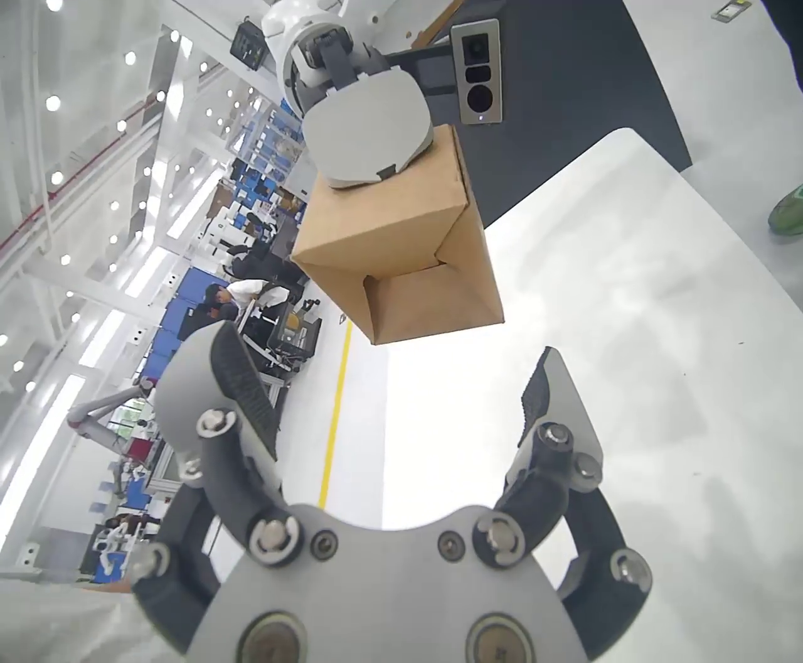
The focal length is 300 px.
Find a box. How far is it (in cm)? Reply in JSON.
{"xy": [397, 252], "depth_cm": 14.8}
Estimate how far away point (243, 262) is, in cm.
373.2
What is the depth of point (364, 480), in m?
1.706
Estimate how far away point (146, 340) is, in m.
7.086
